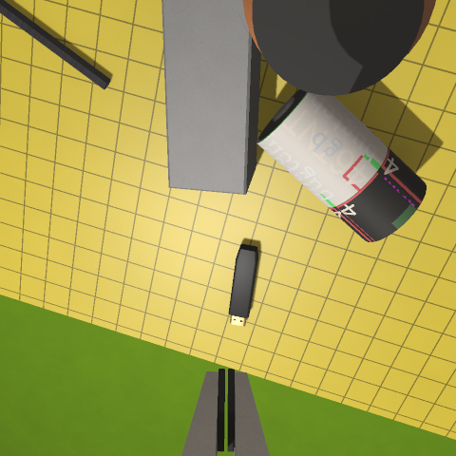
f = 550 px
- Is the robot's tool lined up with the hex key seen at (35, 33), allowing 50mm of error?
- no
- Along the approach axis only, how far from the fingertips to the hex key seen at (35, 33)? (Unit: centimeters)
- roughly 13.1cm
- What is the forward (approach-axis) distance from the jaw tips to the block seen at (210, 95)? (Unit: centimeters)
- roughly 9.2cm
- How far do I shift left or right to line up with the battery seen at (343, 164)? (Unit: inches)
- right by 1.7in
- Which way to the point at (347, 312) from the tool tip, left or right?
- right
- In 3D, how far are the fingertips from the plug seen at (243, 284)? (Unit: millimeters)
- roughly 129mm
